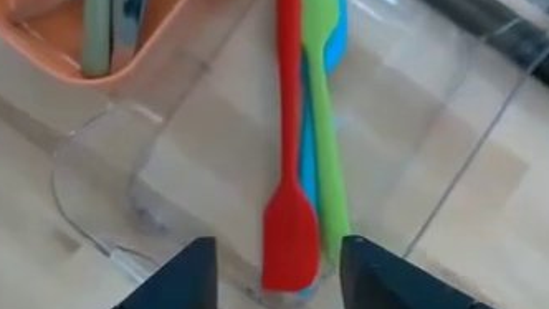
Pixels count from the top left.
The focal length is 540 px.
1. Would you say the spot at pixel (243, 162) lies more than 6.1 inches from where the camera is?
Yes.
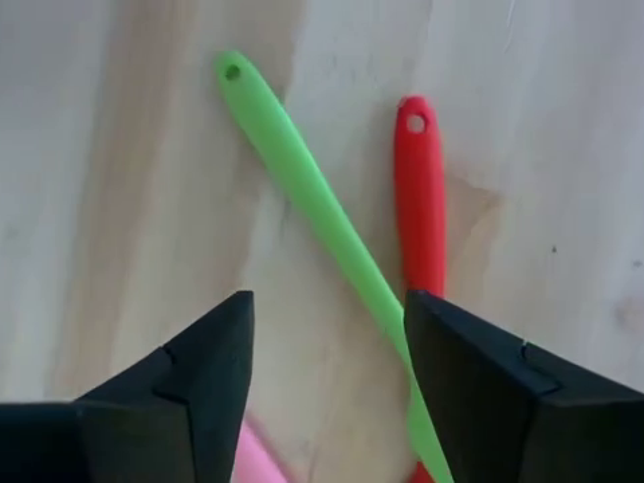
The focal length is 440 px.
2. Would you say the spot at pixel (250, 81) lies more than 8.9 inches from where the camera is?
No.
